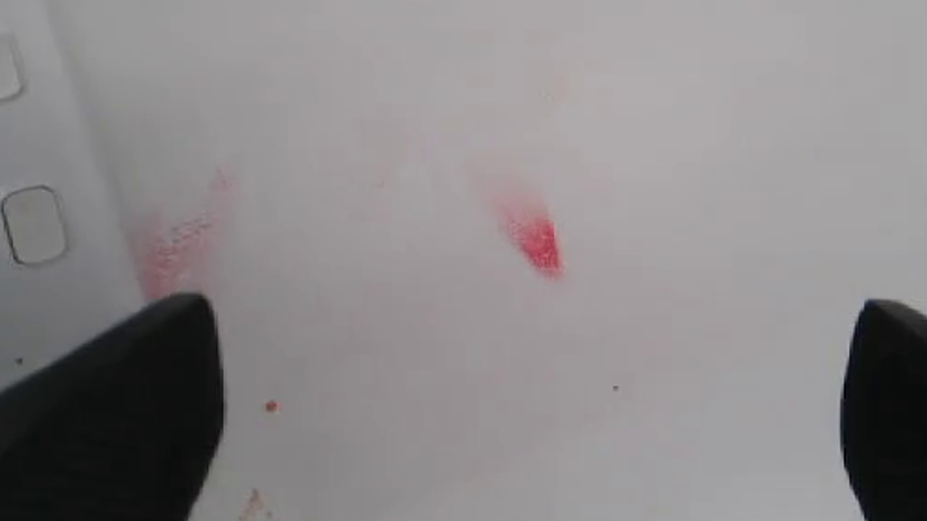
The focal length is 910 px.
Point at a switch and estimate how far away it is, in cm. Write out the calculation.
Location: (34, 224)
Edge pixels: (25, 188), (44, 264)
Apparent size = sqrt((44 - 25)**2 + (264 - 188)**2) = 78 px
Physical size ~ 1.9 cm
Depth = focal length * physical size / apparent size = 910 * 1.9 / 78 = 22.2 cm
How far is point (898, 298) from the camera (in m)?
0.301
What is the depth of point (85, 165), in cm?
22.2
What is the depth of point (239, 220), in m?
0.255
